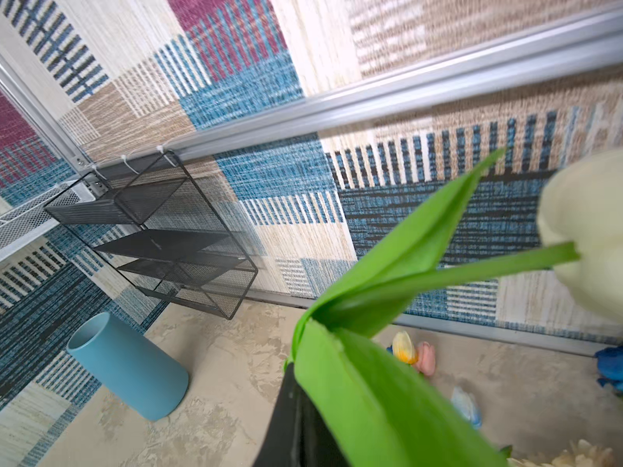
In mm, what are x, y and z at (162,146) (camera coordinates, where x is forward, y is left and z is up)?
(423, 247, 135)

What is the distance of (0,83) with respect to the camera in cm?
51.4

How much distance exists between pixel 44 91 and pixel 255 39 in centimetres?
53.6

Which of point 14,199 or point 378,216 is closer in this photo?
point 378,216

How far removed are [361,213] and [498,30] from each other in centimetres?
24.9

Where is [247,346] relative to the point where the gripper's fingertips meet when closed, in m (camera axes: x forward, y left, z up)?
(0.469, 0.135, -0.179)

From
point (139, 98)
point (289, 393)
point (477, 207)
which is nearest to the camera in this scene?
point (289, 393)

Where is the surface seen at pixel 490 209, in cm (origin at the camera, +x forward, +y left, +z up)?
(34.1, -22.5, 2.8)

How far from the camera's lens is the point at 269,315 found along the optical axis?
23.98 inches

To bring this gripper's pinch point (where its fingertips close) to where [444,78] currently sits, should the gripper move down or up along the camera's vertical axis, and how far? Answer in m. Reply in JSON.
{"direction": "up", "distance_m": 0.172}

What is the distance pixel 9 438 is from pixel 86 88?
0.708m

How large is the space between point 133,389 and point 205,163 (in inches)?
15.75

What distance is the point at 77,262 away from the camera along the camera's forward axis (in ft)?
2.109

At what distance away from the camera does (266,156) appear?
0.422 metres

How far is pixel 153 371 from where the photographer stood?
47.4 centimetres

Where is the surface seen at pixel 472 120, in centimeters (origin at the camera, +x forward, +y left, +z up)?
(28.5, -17.0, 11.3)

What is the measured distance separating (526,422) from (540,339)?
12.8 cm

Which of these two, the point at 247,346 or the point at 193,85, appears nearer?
the point at 193,85

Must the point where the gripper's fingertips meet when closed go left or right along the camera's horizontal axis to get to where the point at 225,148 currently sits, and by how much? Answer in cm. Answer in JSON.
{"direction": "left", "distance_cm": 11.9}

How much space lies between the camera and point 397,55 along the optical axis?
268 mm

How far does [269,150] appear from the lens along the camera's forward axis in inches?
16.24

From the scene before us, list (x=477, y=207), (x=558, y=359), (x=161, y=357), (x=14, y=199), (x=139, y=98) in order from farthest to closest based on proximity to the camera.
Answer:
(x=14, y=199), (x=161, y=357), (x=139, y=98), (x=558, y=359), (x=477, y=207)

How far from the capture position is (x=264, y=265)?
62.9 cm

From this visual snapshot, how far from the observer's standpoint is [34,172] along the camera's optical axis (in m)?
0.573

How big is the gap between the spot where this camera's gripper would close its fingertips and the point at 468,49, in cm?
25.8

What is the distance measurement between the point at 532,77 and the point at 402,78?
9.2 centimetres
